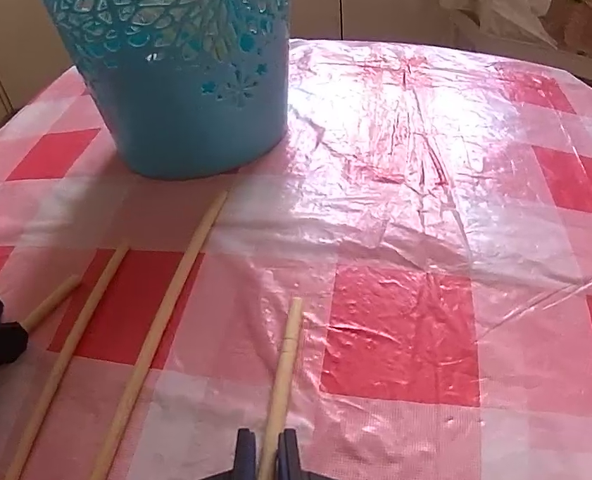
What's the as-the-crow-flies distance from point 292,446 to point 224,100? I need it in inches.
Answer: about 6.0 in
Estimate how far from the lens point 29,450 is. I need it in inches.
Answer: about 4.6 in
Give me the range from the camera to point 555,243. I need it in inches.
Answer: about 6.9 in
